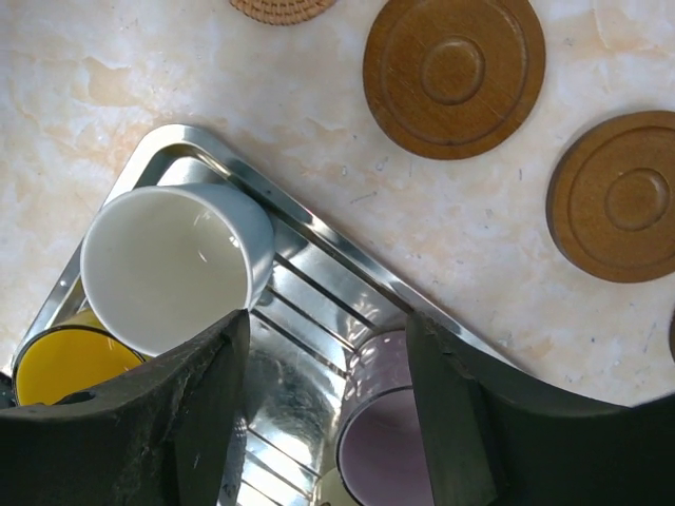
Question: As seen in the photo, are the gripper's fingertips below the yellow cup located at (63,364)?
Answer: No.

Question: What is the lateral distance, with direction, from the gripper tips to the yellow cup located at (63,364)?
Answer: Just about 5.8 inches to the left.

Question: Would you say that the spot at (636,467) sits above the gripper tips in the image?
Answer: No.

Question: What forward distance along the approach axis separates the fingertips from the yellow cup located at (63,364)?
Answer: The yellow cup located at (63,364): 0.8 inches.

